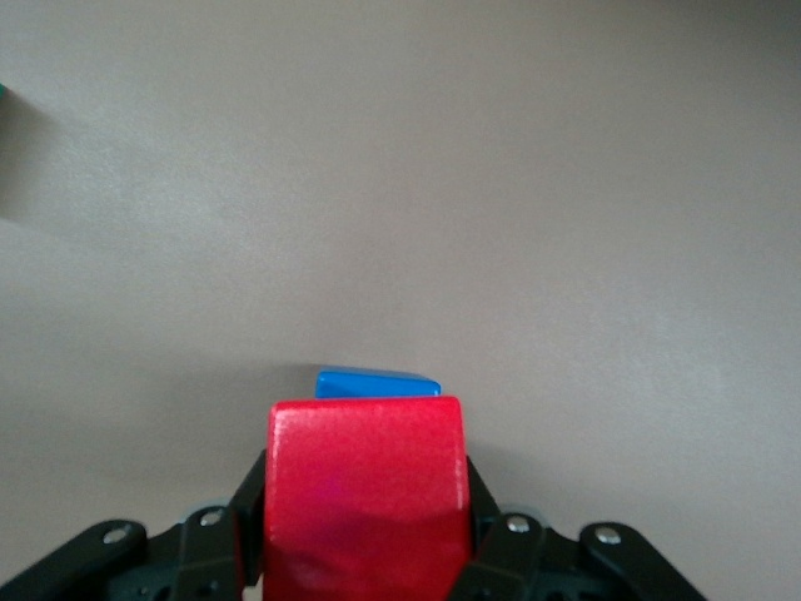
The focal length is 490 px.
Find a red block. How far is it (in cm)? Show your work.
Pixel: (368, 501)
Endpoints: (265, 498), (468, 498)
Size in the image = 468 - 265 = 203 px
Actual size ≈ 5.4 cm
Depth = focal length · actual size / size in the image = 490 · 5.4 / 203 = 13.0 cm
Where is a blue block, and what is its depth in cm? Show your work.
Pixel: (338, 382)
Endpoints: (317, 383), (438, 383)
Size in the image = 438 - 317 = 121 px
Actual size ≈ 4.8 cm
Depth = focal length · actual size / size in the image = 490 · 4.8 / 121 = 19.4 cm
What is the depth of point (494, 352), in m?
0.246
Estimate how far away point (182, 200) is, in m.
0.227
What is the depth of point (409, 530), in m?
0.126
